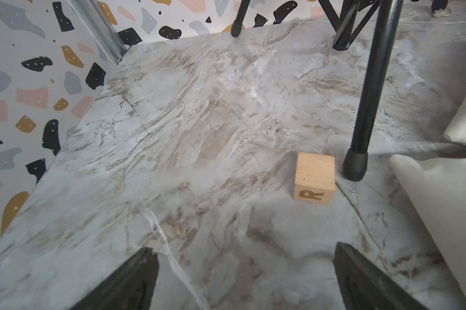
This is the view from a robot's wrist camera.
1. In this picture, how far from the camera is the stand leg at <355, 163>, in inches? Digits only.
6.2
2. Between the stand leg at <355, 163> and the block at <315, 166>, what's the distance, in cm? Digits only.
3.4
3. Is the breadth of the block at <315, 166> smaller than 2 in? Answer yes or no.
Yes
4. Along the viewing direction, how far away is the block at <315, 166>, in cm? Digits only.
15.3
